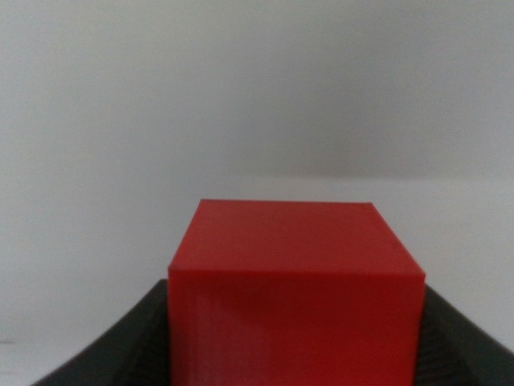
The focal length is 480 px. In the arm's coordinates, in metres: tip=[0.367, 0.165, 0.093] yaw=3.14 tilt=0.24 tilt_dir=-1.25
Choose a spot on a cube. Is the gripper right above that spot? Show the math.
Cube: at (295, 290)
Where the gripper would land: (287, 321)
Gap right in the picture: about 0.002 m
Gap up in the picture: about 0.012 m
Picture right, in the arm's axes = (cos(yaw), sin(yaw)) = (cos(3.14), sin(3.14)) = (-1.000, 0.002)
Picture up, in the arm's axes = (-sin(yaw), cos(yaw)) = (-0.002, -1.000)
Move = gap right * picture right + gap up * picture up = 0.002 * (-1.000, 0.002) + 0.012 * (-0.002, -1.000) = (-0.002, -0.012) m
Goal = tip + move = (0.367, 0.165) + (-0.002, -0.012) = (0.365, 0.153) m
Distance to move = sqrt((-0.002)^2 + (-0.012)^2) = 0.012 m
Lined up (within 0.02 m)? 0.012 < 0.02, so yes
